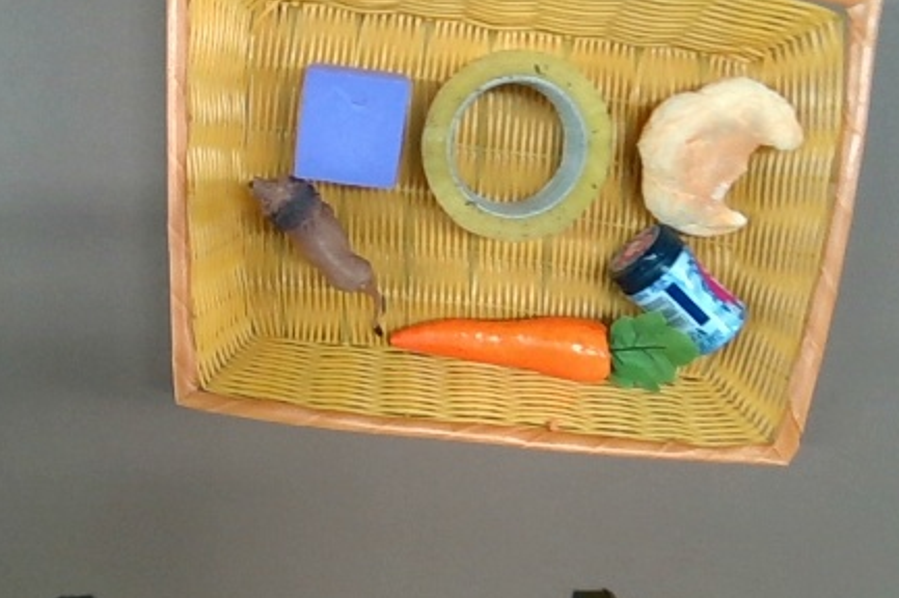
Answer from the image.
5 centimeters of clearance, enough for the tape at (559, 204)? Format: JSON
Answer:
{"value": false}
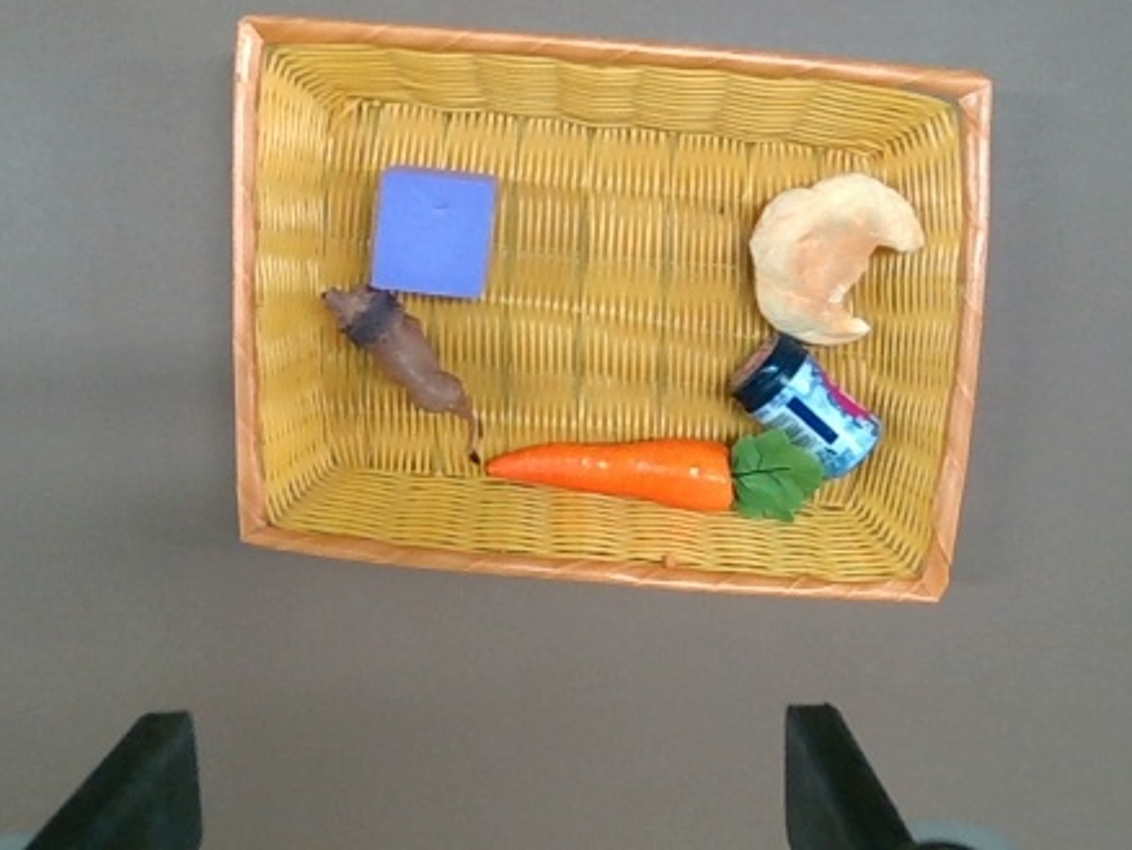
90 centimeters of clearance, enough for the yellow wicker basket at (639, 158)? Format: JSON
Answer:
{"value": true}
